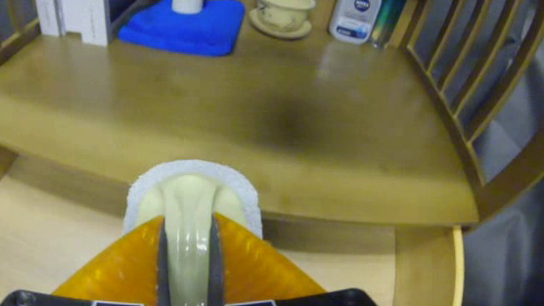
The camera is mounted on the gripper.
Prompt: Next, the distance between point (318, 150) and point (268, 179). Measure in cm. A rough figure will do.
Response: 6 centimeters

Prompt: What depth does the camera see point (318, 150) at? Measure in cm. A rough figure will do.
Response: 27 centimeters

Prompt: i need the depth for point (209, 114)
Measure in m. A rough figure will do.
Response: 0.27 meters

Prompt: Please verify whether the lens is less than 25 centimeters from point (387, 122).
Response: No

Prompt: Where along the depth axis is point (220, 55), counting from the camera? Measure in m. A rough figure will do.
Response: 0.34 meters

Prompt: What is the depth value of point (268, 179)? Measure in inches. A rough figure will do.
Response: 9 inches

